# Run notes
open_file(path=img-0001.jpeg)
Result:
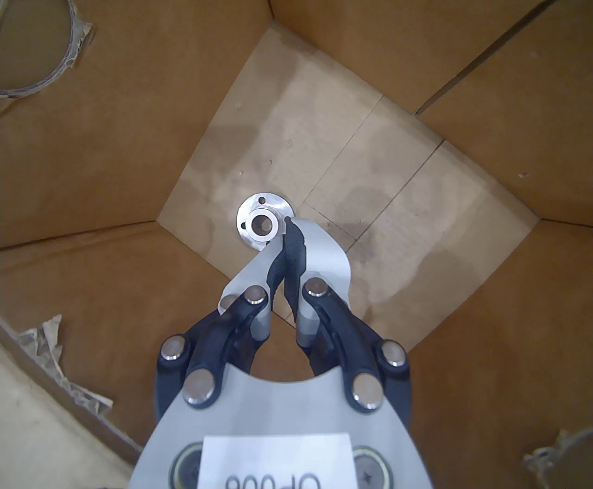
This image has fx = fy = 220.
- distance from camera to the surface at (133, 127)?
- 14.1cm.
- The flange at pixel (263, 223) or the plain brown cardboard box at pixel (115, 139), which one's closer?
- The plain brown cardboard box.
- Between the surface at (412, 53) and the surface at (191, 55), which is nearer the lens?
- The surface at (412, 53).
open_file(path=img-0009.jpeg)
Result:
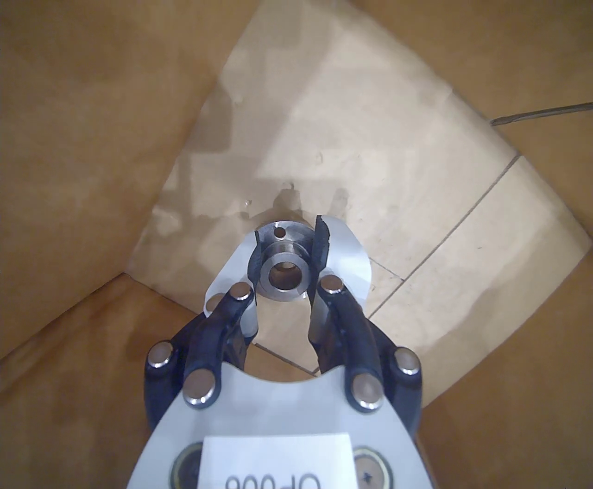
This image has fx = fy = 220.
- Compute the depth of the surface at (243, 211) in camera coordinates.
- 14.8cm.
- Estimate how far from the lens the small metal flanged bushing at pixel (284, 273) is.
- 13.6cm.
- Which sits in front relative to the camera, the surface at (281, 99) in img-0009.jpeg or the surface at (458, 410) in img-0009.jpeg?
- The surface at (281, 99) in img-0009.jpeg.
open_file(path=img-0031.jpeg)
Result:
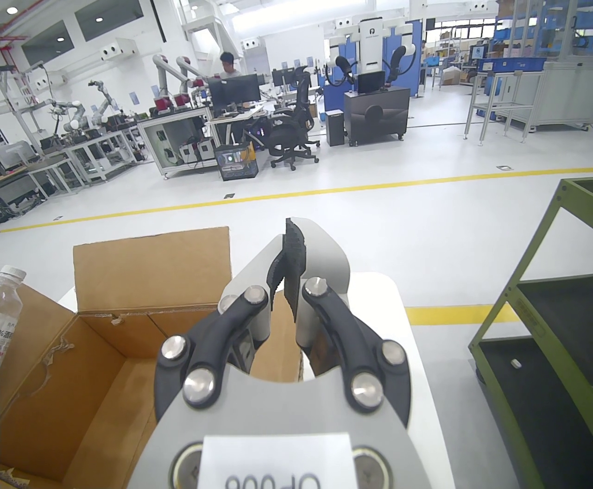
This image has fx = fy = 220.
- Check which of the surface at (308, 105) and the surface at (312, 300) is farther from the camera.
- The surface at (308, 105).
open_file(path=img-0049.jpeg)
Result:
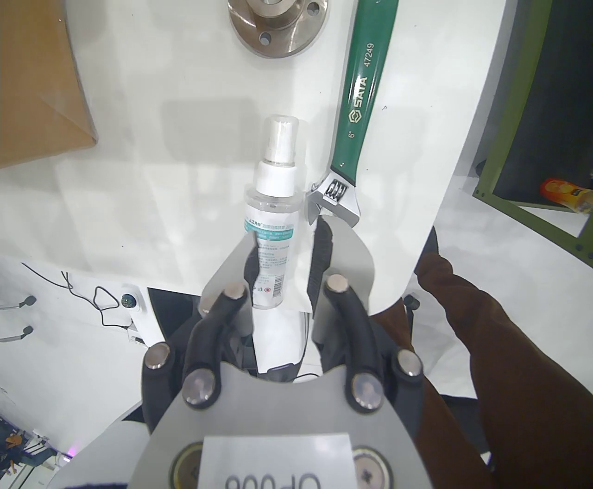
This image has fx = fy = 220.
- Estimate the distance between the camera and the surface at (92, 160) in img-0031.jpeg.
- 407.5cm.
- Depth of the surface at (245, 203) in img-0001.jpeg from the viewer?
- 21.3cm.
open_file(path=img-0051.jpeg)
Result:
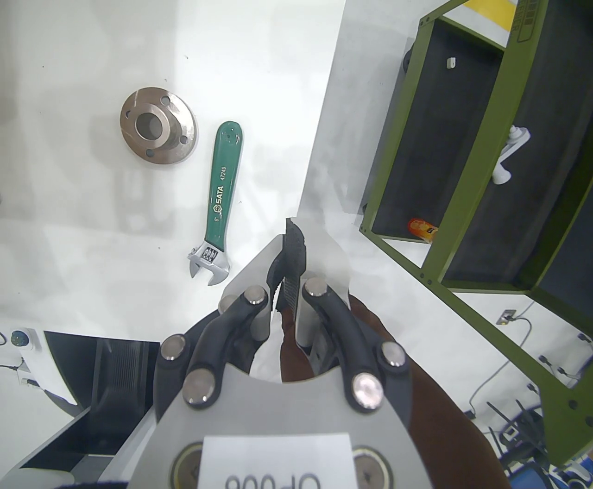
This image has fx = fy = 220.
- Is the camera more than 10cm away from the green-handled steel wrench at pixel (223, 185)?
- Yes.
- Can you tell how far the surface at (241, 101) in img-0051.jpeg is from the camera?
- 17.7cm.
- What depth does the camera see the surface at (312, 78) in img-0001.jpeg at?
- 18.4cm.
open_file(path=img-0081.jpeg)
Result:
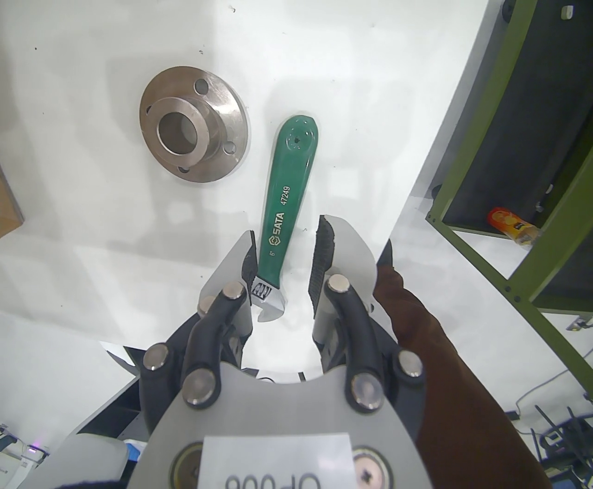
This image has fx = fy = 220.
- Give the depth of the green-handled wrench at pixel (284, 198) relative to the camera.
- 12.6cm.
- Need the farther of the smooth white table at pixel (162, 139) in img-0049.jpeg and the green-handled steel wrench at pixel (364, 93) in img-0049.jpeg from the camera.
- The smooth white table.
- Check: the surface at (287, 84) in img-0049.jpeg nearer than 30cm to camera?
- Yes.
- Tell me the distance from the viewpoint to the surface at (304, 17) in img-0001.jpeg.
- 14.9cm.
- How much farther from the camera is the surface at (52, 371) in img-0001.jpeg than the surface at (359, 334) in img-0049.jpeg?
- 2.6cm.
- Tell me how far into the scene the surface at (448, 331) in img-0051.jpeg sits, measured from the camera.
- 126.2cm.
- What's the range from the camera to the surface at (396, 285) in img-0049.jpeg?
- 19.8cm.
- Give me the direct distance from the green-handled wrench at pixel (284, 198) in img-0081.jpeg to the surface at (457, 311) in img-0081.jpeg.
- 125.7cm.
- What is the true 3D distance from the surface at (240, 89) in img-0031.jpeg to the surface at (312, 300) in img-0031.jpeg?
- 359.5cm.
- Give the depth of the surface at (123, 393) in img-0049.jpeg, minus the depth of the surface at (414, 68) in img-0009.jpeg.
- 153.4cm.
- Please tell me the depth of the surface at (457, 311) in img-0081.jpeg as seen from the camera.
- 100.2cm.
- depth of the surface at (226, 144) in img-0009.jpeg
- 13.5cm.
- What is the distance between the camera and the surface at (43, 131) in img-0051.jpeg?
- 16.6cm.
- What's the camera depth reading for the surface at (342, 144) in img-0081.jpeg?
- 11.8cm.
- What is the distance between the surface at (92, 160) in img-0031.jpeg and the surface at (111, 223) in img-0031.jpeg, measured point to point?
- 251.7cm.
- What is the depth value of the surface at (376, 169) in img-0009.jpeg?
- 13.7cm.
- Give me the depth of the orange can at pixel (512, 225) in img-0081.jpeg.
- 56.7cm.
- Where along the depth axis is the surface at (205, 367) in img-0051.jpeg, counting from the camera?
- 6.2cm.
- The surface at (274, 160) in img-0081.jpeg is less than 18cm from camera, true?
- Yes.
